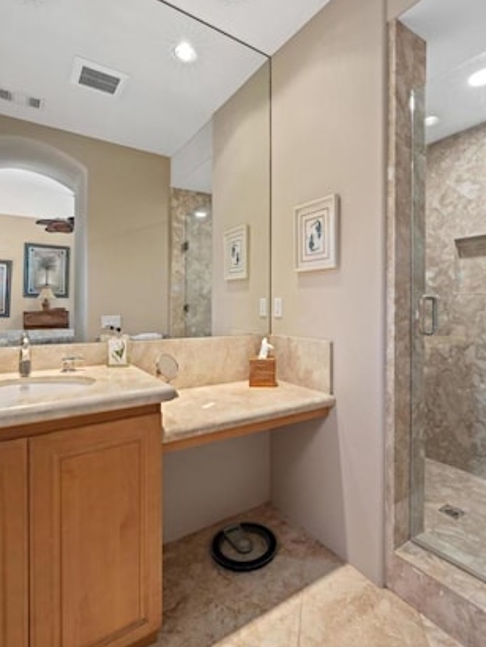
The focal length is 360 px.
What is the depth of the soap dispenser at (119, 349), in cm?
163.8
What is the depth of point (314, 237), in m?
1.765
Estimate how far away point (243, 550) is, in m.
1.787
